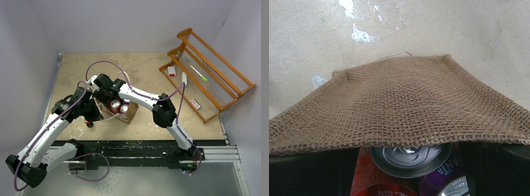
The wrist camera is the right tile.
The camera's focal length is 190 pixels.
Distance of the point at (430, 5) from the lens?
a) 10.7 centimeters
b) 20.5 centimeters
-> b
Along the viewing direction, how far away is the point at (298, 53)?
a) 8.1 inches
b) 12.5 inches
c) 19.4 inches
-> a
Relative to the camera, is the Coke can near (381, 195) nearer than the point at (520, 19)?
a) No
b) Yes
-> b
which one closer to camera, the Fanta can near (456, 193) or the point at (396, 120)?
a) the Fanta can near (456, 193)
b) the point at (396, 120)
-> b
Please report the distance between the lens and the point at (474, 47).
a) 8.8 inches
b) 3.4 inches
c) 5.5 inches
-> a
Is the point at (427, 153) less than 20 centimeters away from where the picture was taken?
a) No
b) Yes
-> b
